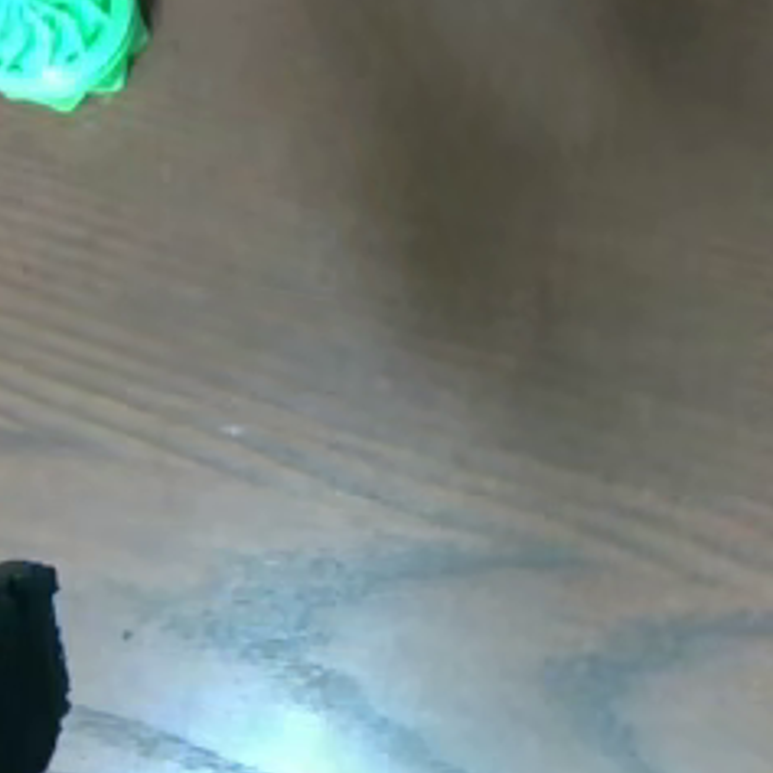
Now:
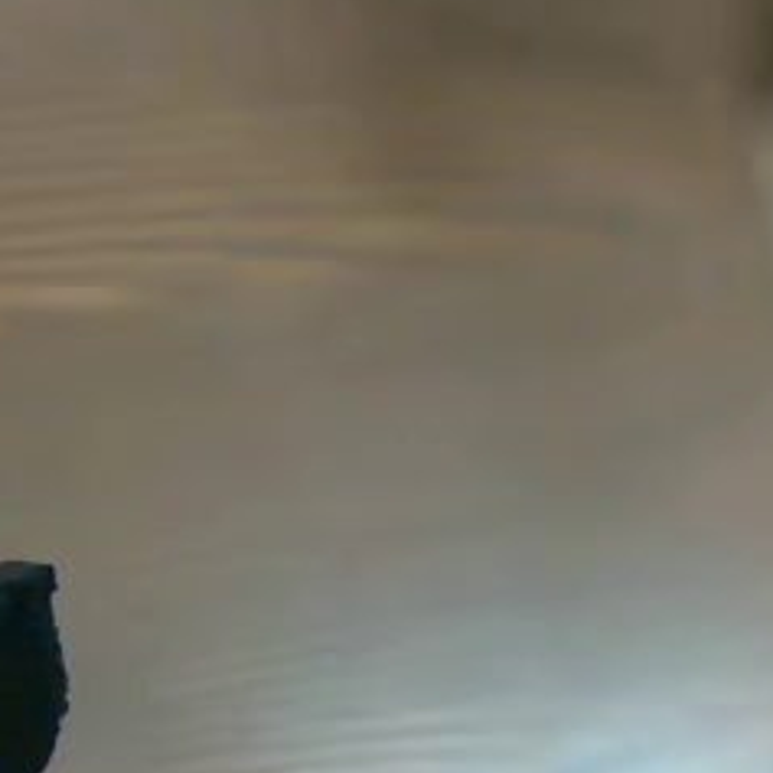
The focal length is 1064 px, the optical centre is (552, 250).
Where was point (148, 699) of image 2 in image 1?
[316, 345]
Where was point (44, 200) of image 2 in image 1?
out of view
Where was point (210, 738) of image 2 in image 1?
[367, 416]
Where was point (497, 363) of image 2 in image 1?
out of view
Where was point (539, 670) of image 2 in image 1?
[751, 498]
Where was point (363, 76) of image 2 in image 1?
out of view
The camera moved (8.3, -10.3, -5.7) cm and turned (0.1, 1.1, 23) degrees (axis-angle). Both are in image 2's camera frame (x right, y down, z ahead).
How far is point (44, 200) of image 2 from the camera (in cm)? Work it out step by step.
In image 1: out of view, so can't triangulate
Estimated depth ≈ 40.4 cm
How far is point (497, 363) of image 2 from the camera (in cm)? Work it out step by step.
In image 1: out of view, so can't triangulate
Estimated depth ≈ 39.8 cm
